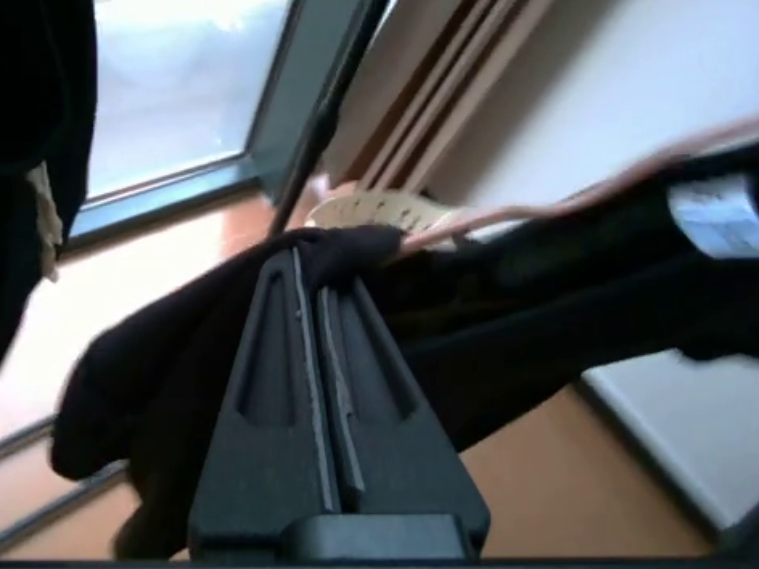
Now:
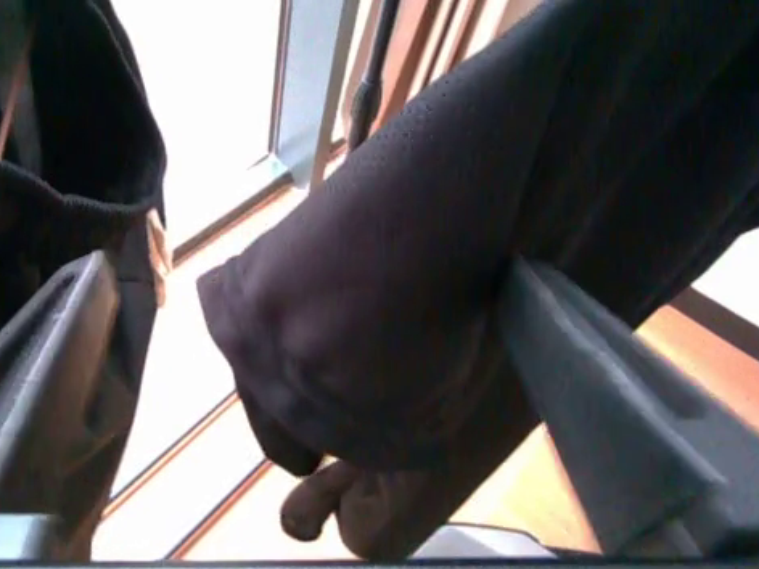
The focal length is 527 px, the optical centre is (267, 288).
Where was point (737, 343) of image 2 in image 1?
[626, 449]
